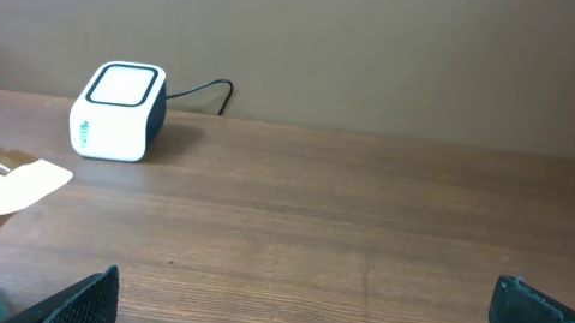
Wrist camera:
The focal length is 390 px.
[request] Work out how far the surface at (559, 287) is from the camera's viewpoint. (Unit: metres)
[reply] 0.361 metres
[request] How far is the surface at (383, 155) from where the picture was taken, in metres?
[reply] 0.569 metres
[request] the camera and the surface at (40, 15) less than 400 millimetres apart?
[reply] No
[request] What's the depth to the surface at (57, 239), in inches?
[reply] 14.1 inches
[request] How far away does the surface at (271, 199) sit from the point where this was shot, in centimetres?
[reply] 44.4 centimetres
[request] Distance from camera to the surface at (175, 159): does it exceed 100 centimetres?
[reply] No
